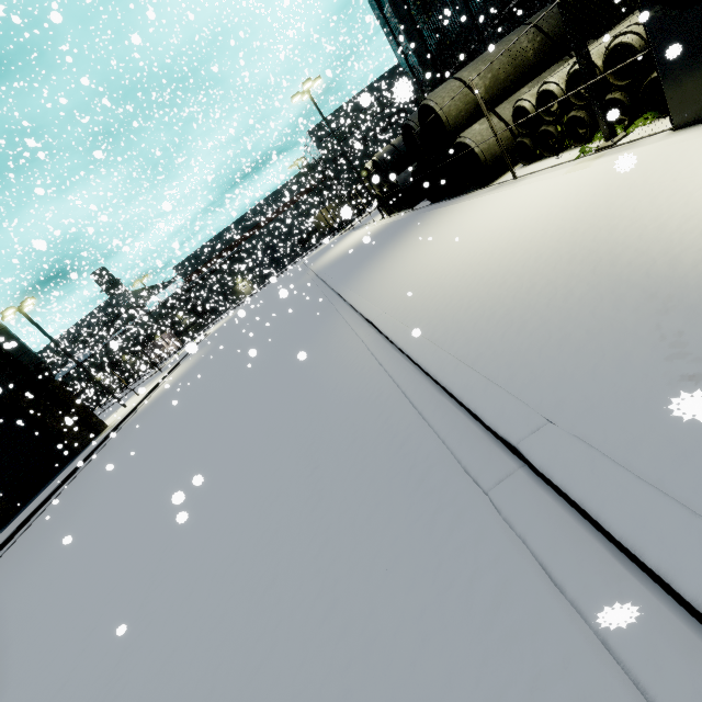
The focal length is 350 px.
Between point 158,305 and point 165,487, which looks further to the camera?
point 158,305

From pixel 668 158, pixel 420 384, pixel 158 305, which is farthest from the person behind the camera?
pixel 158 305

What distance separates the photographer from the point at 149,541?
19.8 feet

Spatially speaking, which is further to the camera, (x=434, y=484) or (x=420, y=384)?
(x=420, y=384)

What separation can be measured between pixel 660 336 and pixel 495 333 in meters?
1.61

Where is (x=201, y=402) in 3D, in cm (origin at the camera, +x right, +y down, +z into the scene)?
(-556, 189, 1302)

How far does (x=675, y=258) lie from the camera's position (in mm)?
3375

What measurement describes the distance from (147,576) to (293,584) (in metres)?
3.19

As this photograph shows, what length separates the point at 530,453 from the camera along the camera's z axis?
2.60 metres

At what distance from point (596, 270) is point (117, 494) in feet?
39.1

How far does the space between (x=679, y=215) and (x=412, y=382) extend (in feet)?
11.6

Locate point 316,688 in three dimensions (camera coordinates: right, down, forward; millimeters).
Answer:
(-242, 2367, 2463)

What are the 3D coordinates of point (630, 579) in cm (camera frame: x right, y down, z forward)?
(149, 122, 187)

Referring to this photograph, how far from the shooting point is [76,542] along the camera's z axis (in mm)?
8477

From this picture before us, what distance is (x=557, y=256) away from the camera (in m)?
4.85

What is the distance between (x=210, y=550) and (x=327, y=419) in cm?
237

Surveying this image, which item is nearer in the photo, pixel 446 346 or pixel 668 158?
pixel 446 346

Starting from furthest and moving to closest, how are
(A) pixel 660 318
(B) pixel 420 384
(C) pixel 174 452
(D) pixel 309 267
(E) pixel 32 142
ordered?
(D) pixel 309 267 > (C) pixel 174 452 > (E) pixel 32 142 > (B) pixel 420 384 > (A) pixel 660 318

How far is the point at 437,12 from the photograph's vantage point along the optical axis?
66.9 feet

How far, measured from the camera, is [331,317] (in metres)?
11.3

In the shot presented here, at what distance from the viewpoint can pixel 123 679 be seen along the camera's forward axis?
369 centimetres

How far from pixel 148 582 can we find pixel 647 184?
9.01 metres

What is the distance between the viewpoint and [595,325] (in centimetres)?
331
